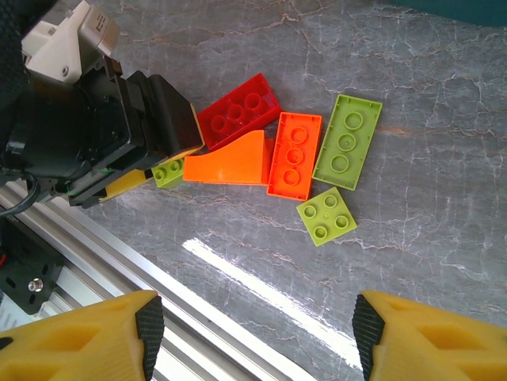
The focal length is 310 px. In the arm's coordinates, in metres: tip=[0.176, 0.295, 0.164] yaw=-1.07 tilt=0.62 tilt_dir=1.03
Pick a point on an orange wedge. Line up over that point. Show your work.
Orange wedge: at (230, 163)
Going straight down, the gripper lands at: (325, 248)
Error right in the picture ~ -0.063 m
Error up in the picture ~ 0.064 m
Picture right, in the arm's axes = (cos(yaw), sin(yaw)) = (cos(-1.07), sin(-1.07)) = (0.480, -0.877)
Picture up, in the arm's axes = (-sin(yaw), cos(yaw)) = (0.877, 0.480)
Move = error right * picture right + error up * picture up = -0.063 * (0.480, -0.877) + 0.064 * (0.877, 0.480) = (0.026, 0.086) m
Target = tip + move = (0.176, 0.295) + (0.026, 0.086) = (0.202, 0.381) m
Distance to move = sqrt(0.026**2 + 0.086**2) = 0.090 m
Lined up already (within 0.02 m)? 0.090 >= 0.02, so no
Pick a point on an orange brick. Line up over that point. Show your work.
Orange brick: at (295, 155)
Going straight down, the gripper lands at: (325, 248)
Error right in the picture ~ -0.019 m
Error up in the picture ~ 0.071 m
Picture right, in the arm's axes = (cos(yaw), sin(yaw)) = (cos(-1.07), sin(-1.07)) = (0.480, -0.877)
Picture up, in the arm's axes = (-sin(yaw), cos(yaw)) = (0.877, 0.480)
Move = error right * picture right + error up * picture up = -0.019 * (0.480, -0.877) + 0.071 * (0.877, 0.480) = (0.053, 0.051) m
Target = tip + move = (0.176, 0.295) + (0.053, 0.051) = (0.229, 0.346) m
Distance to move = sqrt(0.053**2 + 0.051**2) = 0.074 m
Lined up already (within 0.02 m)? 0.074 >= 0.02, so no
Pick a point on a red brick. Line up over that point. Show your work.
Red brick: at (238, 111)
Going straight down, the gripper lands at: (325, 248)
Error right in the picture ~ -0.063 m
Error up in the picture ~ 0.106 m
Picture right, in the arm's axes = (cos(yaw), sin(yaw)) = (cos(-1.07), sin(-1.07)) = (0.480, -0.877)
Picture up, in the arm's axes = (-sin(yaw), cos(yaw)) = (0.877, 0.480)
Move = error right * picture right + error up * picture up = -0.063 * (0.480, -0.877) + 0.106 * (0.877, 0.480) = (0.063, 0.106) m
Target = tip + move = (0.176, 0.295) + (0.063, 0.106) = (0.239, 0.401) m
Distance to move = sqrt(0.063**2 + 0.106**2) = 0.123 m
Lined up already (within 0.02 m)? 0.123 >= 0.02, so no
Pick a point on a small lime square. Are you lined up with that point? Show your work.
Small lime square: at (326, 215)
Going straight down, the gripper lands at: (325, 248)
Error right in the picture ~ 0.004 m
Error up in the picture ~ 0.025 m
Picture right, in the arm's axes = (cos(yaw), sin(yaw)) = (cos(-1.07), sin(-1.07)) = (0.480, -0.877)
Picture up, in the arm's axes = (-sin(yaw), cos(yaw)) = (0.877, 0.480)
Move = error right * picture right + error up * picture up = 0.004 * (0.480, -0.877) + 0.025 * (0.877, 0.480) = (0.024, 0.008) m
Target = tip + move = (0.176, 0.295) + (0.024, 0.008) = (0.200, 0.303) m
Distance to move = sqrt(0.024**2 + 0.008**2) = 0.025 m
Lined up (within 0.02 m)? 0.025 >= 0.02, so no
